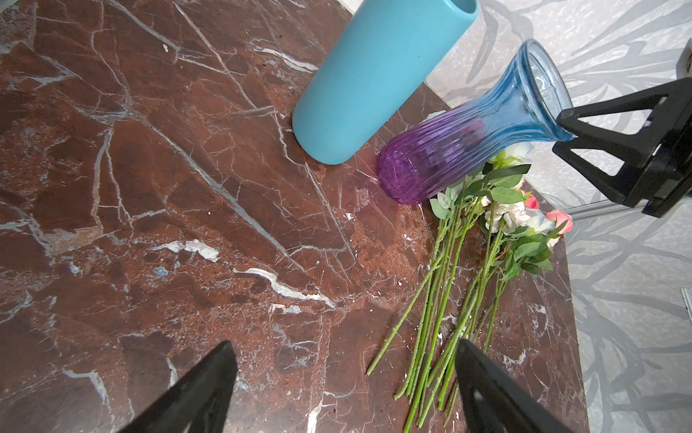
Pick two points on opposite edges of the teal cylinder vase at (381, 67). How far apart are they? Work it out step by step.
Actual span ≈ 8.3 cm
Endpoints: (341, 34), (411, 93)
Span in pixels = sqrt((411 - 341)^2 + (93 - 34)^2) = 92 px
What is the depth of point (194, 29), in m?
0.29
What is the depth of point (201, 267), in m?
0.24
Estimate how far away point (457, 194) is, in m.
0.43
